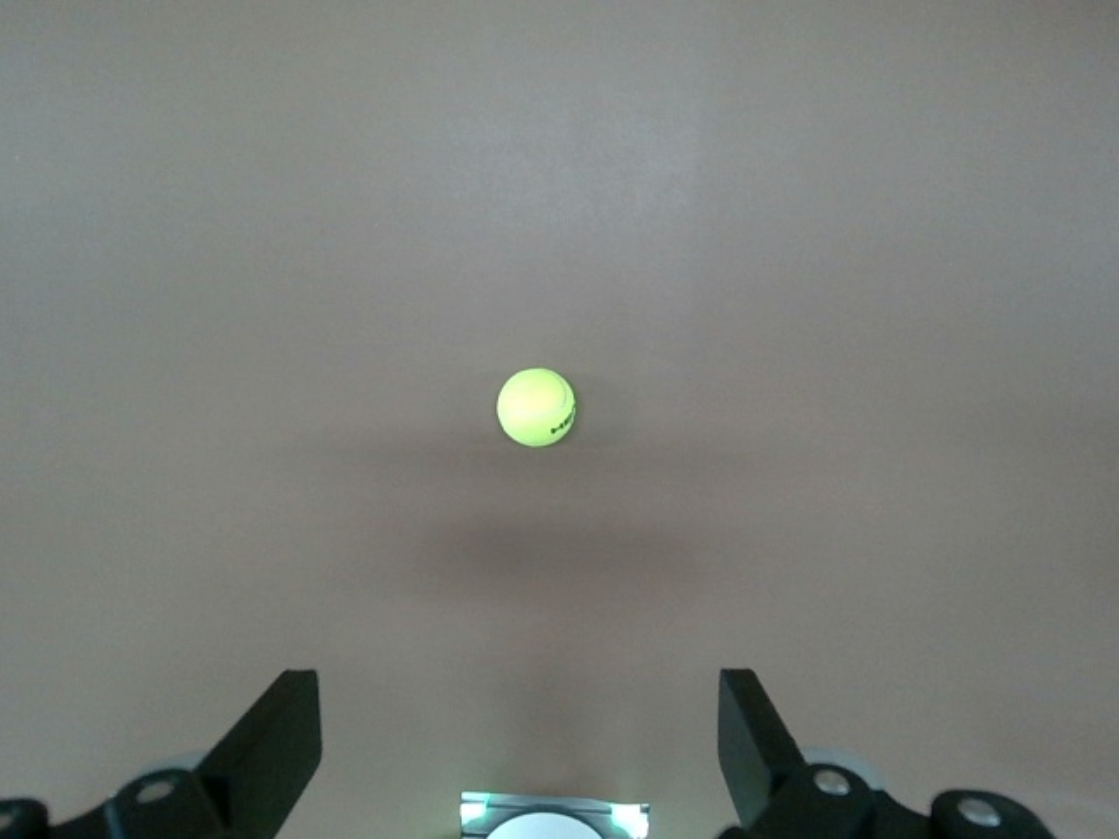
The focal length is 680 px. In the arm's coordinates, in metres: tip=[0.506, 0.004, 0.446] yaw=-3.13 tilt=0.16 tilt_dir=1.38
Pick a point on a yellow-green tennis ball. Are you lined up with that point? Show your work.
Yellow-green tennis ball: at (537, 397)
Going straight down, the gripper lands at: (569, 375)
Error right in the picture ≈ -0.024 m
Error up in the picture ≈ -0.008 m
Picture right, in the arm's axes = (cos(yaw), sin(yaw)) = (cos(-3.13), sin(-3.13)) = (-1.000, -0.012)
Picture up, in the arm's axes = (-sin(yaw), cos(yaw)) = (0.012, -1.000)
Move = error right * picture right + error up * picture up = -0.024 * (-1.000, -0.012) + (-0.008) * (0.012, -1.000) = (0.024, 0.008) m
New position = tip + move = (0.506, 0.004) + (0.024, 0.008) = (0.530, 0.012) m
Distance to move = sqrt(0.024^2 + 0.008^2) = 0.025 m
Lined up (within 0.02 m)? 0.025 >= 0.02, so no
